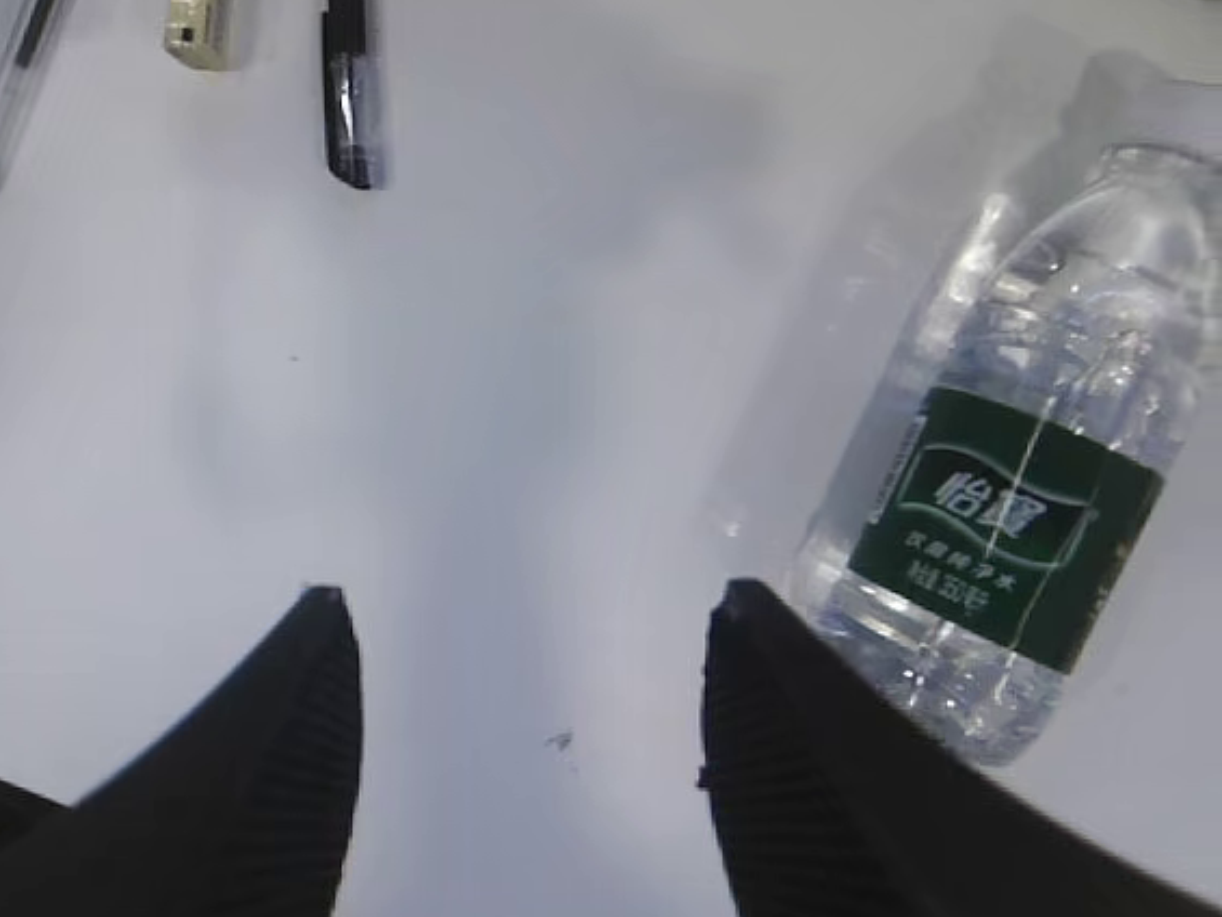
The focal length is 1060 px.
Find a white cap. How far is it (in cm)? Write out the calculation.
Location: (1175, 113)
Opposite edges: (1169, 145), (1180, 81)
Size in pixels = sqrt((1180 - 1169)**2 + (145 - 81)**2) = 65 px
True size ~ 1.7 cm
Depth = focal length * true size / size in pixels = 1060 * 1.7 / 65 = 27.7 cm
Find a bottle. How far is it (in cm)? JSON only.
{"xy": [965, 589], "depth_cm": 25.6}
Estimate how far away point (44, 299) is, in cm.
31.6
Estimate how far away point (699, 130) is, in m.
0.31
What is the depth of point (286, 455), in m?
0.32
